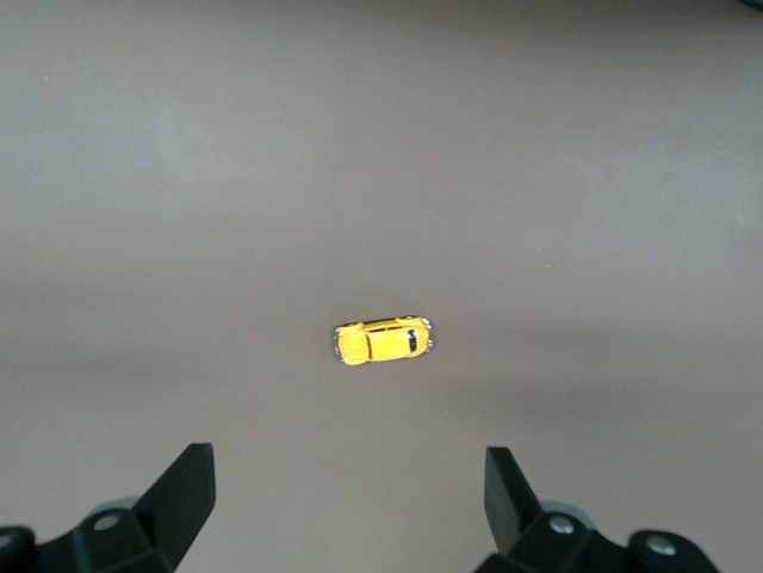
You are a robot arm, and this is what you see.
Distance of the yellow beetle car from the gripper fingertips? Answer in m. approximately 0.35 m
